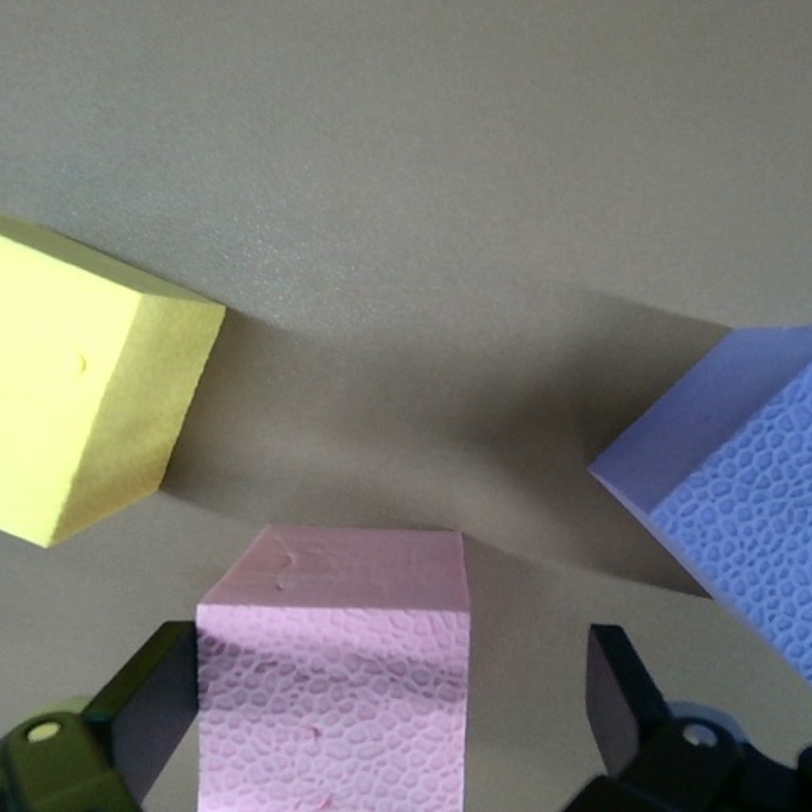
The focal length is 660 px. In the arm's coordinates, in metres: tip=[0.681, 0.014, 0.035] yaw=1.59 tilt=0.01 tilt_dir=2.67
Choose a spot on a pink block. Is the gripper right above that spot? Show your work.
Pink block: pixel (335, 630)
Spot straight below the gripper: (392, 661)
Offset right in the picture ≈ -0.011 m
Offset up in the picture ≈ 0.018 m
Picture right, in the arm's axes = (cos(yaw), sin(yaw)) = (cos(1.59), sin(1.59)) = (-0.019, 1.000)
Picture up, in the arm's axes = (-sin(yaw), cos(yaw)) = (-1.000, -0.019)
Move = offset right * picture right + offset up * picture up = -0.011 * (-0.019, 1.000) + 0.018 * (-1.000, -0.019) = (-0.018, -0.011) m
Target = tip + move = (0.681, 0.014) + (-0.018, -0.011) = (0.663, 0.003) m
Length of the move = sqrt((-0.018)^2 + (-0.011)^2) = 0.021 m
Lined up (within 0.02 m)? 0.021 >= 0.02, so no
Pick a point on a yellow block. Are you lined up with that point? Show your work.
Yellow block: pixel (46, 362)
Spot straight below the gripper: (392, 661)
Offset right in the picture ≈ -0.070 m
Offset up in the picture ≈ 0.076 m
Picture right, in the arm's axes = (cos(yaw), sin(yaw)) = (cos(1.59), sin(1.59)) = (-0.019, 1.000)
Picture up, in the arm's axes = (-sin(yaw), cos(yaw)) = (-1.000, -0.019)
Move = offset right * picture right + offset up * picture up = -0.070 * (-0.019, 1.000) + 0.076 * (-1.000, -0.019) = (-0.075, -0.071) m
Target = tip + move = (0.681, 0.014) + (-0.075, -0.071) = (0.606, -0.057) m
Length of the move = sqrt((-0.075)^2 + (-0.071)^2) = 0.103 m
Lined up (within 0.02 m)? 0.103 >= 0.02, so no
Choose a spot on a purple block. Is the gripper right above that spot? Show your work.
Purple block: pixel (794, 469)
Spot straight below the gripper: (392, 661)
Offset right in the picture ≈ 0.088 m
Offset up in the picture ≈ 0.051 m
Picture right, in the arm's axes = (cos(yaw), sin(yaw)) = (cos(1.59), sin(1.59)) = (-0.019, 1.000)
Picture up, in the arm's axes = (-sin(yaw), cos(yaw)) = (-1.000, -0.019)
Move = offset right * picture right + offset up * picture up = 0.088 * (-0.019, 1.000) + 0.051 * (-1.000, -0.019) = (-0.053, 0.087) m
Target = tip + move = (0.681, 0.014) + (-0.053, 0.087) = (0.628, 0.101) m
Length of the move = sqrt((-0.053)^2 + 0.087^2) = 0.102 m
Lined up (within 0.02 m)? 0.102 >= 0.02, so no
